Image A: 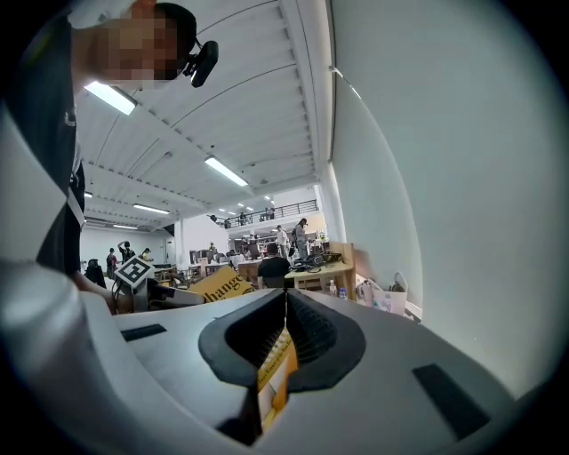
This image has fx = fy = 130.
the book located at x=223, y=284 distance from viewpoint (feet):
0.9
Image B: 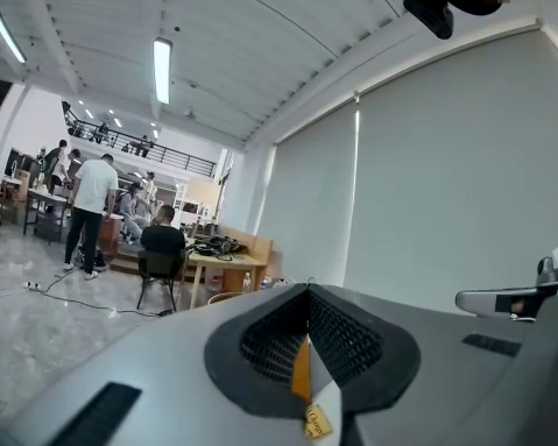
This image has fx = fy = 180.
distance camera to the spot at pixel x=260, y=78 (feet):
5.6
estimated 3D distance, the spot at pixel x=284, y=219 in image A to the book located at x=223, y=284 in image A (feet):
15.2
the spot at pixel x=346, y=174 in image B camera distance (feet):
4.6
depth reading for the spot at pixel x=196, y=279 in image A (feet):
13.5
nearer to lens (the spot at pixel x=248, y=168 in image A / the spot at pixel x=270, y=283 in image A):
spot at pixel x=270, y=283 in image A
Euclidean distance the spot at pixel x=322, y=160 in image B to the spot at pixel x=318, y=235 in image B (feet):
2.6
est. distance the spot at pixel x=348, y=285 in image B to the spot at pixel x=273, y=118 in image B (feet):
8.1
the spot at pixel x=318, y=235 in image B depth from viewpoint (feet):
5.3
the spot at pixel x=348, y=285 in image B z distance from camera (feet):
4.1
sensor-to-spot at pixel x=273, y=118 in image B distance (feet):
7.9
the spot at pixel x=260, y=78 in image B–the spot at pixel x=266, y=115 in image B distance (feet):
2.6
